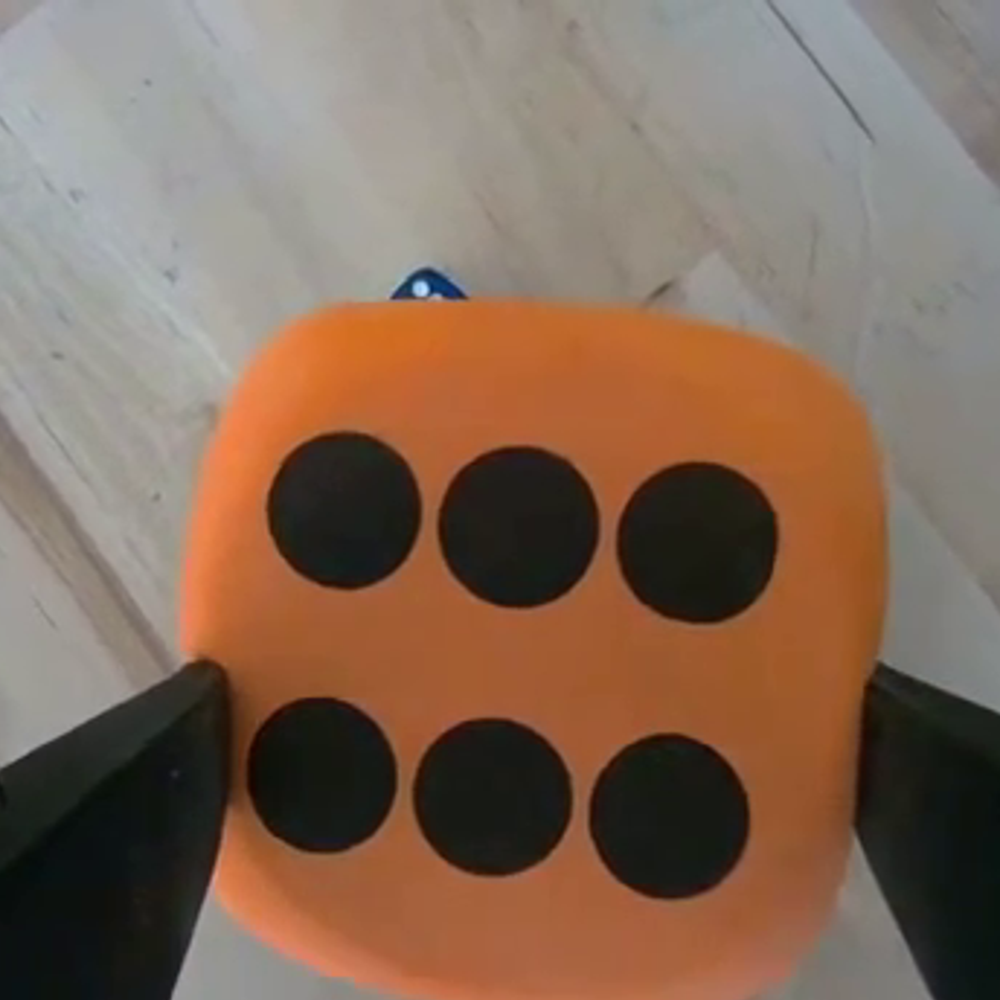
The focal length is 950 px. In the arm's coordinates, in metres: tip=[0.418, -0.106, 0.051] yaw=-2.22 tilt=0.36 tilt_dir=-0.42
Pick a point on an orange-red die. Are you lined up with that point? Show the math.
Orange-red die: pixel (536, 582)
Where the gripper would land: (542, 696)
Error right in the picture ≈ -0.001 m
Error up in the picture ≈ 0.014 m
Picture right, in the arm's axes = (cos(yaw), sin(yaw)) = (cos(-2.22), sin(-2.22)) = (-0.605, -0.797)
Picture up, in the arm's axes = (-sin(yaw), cos(yaw)) = (0.797, -0.605)
Move = error right × picture right + error up × picture up = -0.001 × (-0.605, -0.797) + 0.014 × (0.797, -0.605) = (0.012, -0.008) m
New position = tip + move = (0.418, -0.106) + (0.012, -0.008) = (0.430, -0.114) m
Length of the move = √(0.012² + (-0.008)²) = 0.014 m
Lined up (within 0.02 m)? 0.014 < 0.02, so yes
